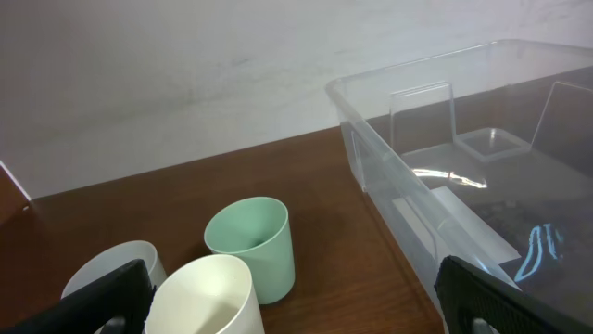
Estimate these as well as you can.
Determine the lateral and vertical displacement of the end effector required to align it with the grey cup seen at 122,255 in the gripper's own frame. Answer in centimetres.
16.5 centimetres to the left, 12.7 centimetres down

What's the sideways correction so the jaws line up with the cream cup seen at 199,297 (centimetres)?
8.1 centimetres to the left

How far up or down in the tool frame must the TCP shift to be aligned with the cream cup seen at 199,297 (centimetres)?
13.4 centimetres down

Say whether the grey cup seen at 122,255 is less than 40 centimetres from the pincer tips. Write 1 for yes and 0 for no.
1

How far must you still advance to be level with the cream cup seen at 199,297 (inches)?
approximately 4.2 inches

